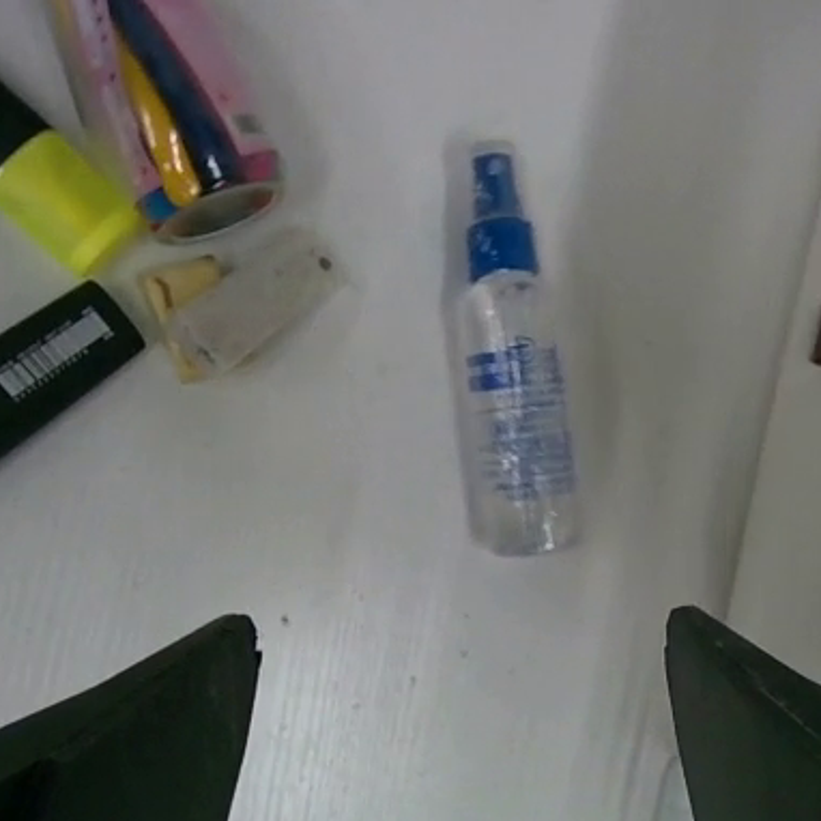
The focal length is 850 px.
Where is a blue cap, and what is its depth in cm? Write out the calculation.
Position in the image: (501, 246)
Edge pixels: (490, 146), (504, 270)
Size in the image = sqrt((504 - 490)^2 + (270 - 146)^2) = 125 px
True size: about 3.9 cm
Depth = focal length * true size / size in the image = 850 * 3.9 / 125 = 26.5 cm
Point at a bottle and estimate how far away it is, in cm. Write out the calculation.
Position in the image: (508, 364)
Edge pixels: (455, 355), (555, 344)
Size in the image = sqrt((555 - 455)^2 + (355 - 344)^2) = 101 px
True size: about 3.4 cm
Depth = focal length * true size / size in the image = 850 * 3.4 / 101 = 28.6 cm
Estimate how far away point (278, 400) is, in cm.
26.8
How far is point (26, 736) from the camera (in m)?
0.092
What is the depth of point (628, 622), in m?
0.317
